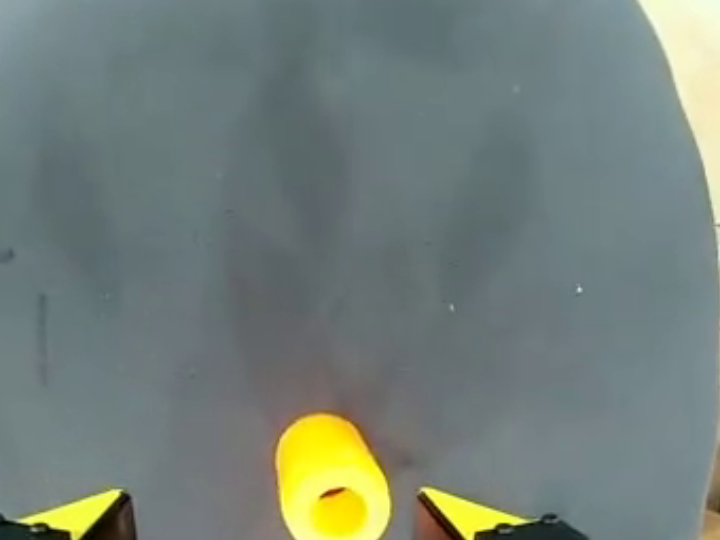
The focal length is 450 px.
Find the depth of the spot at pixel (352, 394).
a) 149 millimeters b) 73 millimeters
a
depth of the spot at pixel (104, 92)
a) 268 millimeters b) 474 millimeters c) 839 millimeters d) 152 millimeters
d
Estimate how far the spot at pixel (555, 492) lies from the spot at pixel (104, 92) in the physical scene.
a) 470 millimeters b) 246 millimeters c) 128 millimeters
b
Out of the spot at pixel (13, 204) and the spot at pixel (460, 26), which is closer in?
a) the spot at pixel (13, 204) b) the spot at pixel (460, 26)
a
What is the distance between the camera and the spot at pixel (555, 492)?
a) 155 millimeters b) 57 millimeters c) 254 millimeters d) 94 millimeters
a
